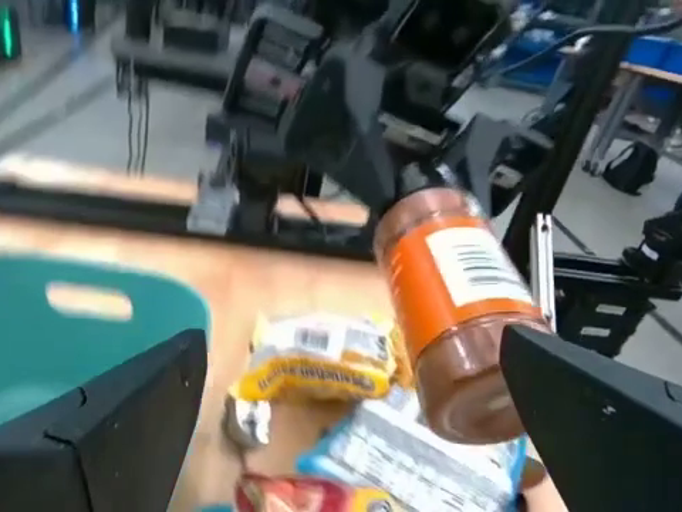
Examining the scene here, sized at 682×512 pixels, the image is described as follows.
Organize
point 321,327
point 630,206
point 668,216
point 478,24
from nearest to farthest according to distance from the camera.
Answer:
point 478,24
point 321,327
point 668,216
point 630,206

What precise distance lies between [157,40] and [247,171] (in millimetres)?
529

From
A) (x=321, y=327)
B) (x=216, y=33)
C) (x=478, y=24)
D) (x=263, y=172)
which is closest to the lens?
(x=478, y=24)

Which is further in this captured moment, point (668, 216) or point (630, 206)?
point (630, 206)

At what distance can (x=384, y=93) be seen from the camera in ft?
0.804

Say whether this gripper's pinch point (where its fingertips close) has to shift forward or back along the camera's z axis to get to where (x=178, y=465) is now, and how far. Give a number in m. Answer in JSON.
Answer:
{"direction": "back", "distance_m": 0.022}

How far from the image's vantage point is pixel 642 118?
425.6 cm

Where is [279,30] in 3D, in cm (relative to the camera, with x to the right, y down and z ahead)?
(-3.1, -11.1, 22.6)

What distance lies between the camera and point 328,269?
587mm

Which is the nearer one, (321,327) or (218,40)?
(321,327)

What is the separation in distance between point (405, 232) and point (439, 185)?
0.089 feet

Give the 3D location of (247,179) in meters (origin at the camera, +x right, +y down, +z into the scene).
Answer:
(-0.115, -0.094, 0.561)

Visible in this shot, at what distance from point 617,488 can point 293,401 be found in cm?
33.9

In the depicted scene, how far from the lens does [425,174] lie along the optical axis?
19.0 cm

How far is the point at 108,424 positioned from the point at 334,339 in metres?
0.310

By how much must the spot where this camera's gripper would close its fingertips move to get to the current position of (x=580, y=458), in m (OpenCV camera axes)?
(0.039, 0.015, -0.028)

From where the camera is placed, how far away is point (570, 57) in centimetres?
53.4

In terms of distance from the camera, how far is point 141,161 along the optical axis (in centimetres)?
109.2

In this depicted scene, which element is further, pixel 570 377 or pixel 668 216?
pixel 668 216

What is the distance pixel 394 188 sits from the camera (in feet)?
0.610

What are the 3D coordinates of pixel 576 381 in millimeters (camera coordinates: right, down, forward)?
(41, 22, 82)

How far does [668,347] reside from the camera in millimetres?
2278

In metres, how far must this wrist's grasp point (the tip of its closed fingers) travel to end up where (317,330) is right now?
0.269

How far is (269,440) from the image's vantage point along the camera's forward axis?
35.4 cm

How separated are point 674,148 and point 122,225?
4871 millimetres

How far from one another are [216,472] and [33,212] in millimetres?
414

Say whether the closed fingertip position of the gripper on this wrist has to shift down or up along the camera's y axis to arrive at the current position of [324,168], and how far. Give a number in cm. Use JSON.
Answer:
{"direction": "up", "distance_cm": 6.1}
